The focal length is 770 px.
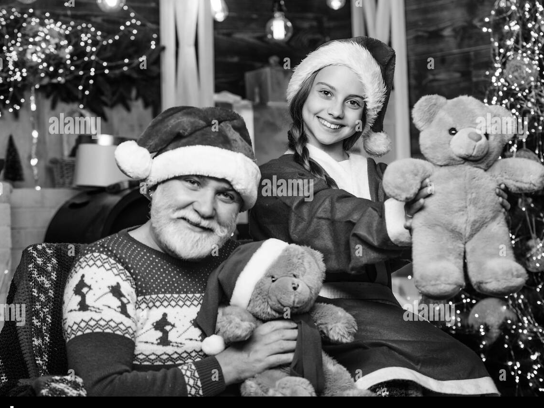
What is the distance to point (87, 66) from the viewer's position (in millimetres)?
4495

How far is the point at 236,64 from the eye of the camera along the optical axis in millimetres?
5061

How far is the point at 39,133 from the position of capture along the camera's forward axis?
4446 mm

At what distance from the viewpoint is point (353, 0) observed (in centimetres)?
511

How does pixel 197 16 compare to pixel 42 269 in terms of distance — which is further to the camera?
pixel 197 16

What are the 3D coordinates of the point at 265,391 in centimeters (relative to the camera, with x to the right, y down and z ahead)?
(-1, 39, 160)

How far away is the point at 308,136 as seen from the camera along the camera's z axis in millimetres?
2151

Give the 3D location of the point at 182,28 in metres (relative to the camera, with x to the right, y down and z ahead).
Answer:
(-0.50, -0.98, 4.34)

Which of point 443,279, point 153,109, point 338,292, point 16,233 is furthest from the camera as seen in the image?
point 153,109

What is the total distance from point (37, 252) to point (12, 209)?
2257mm

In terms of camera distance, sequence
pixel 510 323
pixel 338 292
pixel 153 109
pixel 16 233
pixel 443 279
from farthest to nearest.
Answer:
pixel 153 109, pixel 16 233, pixel 510 323, pixel 338 292, pixel 443 279

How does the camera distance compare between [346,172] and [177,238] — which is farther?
[346,172]

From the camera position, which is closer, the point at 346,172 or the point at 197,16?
the point at 346,172

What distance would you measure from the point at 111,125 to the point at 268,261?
10.3 ft

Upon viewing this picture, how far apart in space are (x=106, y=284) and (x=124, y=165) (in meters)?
0.28

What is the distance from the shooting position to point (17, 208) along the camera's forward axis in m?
3.99

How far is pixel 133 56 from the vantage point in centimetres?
459

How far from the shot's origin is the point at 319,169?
2.06m

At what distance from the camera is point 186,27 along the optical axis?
4.33 meters

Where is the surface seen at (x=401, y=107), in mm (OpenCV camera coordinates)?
(784, -581, 4647)

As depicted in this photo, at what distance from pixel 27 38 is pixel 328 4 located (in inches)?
75.2

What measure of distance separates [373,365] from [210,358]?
1.23 feet

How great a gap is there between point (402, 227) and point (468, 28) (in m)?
3.50
